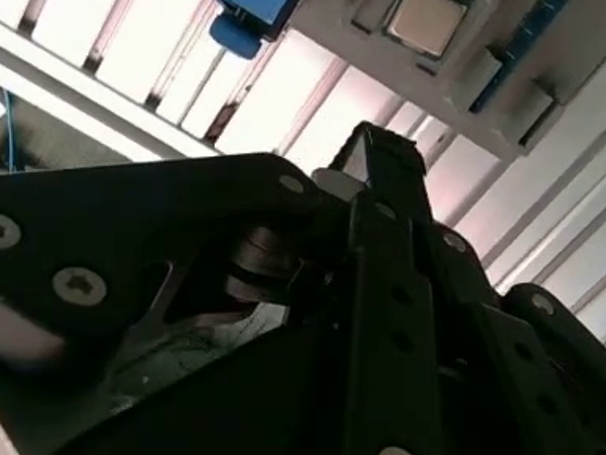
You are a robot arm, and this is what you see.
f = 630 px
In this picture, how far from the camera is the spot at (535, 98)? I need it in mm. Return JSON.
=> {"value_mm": 340}
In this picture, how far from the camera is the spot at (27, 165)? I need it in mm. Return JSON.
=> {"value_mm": 1337}
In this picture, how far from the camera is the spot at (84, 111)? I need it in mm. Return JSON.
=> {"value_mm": 380}
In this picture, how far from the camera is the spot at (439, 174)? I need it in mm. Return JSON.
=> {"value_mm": 392}
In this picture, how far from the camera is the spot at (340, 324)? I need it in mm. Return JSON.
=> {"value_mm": 88}
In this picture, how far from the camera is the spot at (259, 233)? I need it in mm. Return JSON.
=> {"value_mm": 108}
